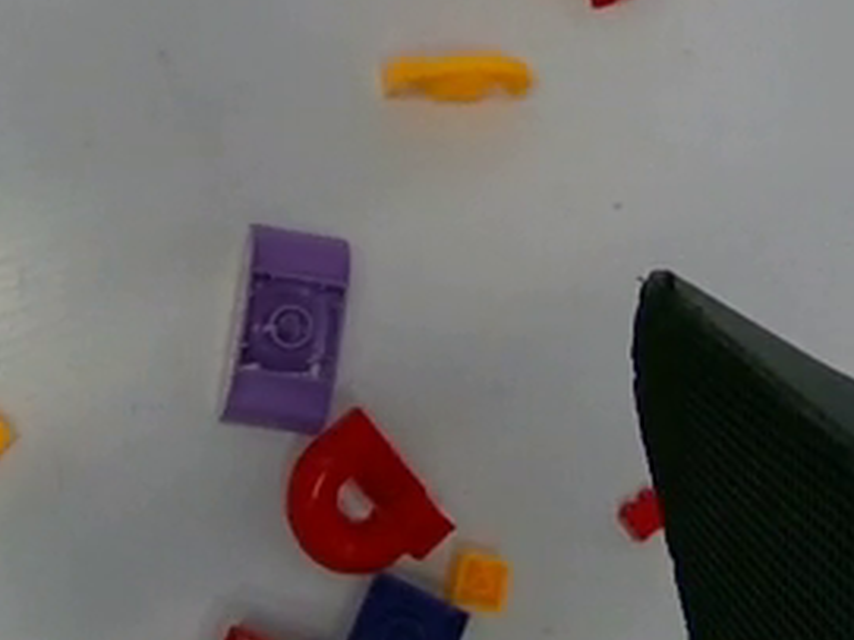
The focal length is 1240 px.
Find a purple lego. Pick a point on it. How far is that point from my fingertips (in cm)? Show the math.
Where the fingertips would meet: pixel (271, 287), depth ≈ 14.9 cm
Purple lego: pixel (300, 272), depth ≈ 38.1 cm
Ahead = object depth − fingertip depth = 38.1 − 14.9 = 23.2 cm
Right of the fingertips ≈ 0.0 cm
Down from the fingertips ≈ 2.3 cm
Total distance = √(ahead² + right² + down²) = √(23.2² + 0.0² + 2.3²) = 23.3 cm
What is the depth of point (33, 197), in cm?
39.0
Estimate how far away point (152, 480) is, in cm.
38.1
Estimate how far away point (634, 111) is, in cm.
43.8
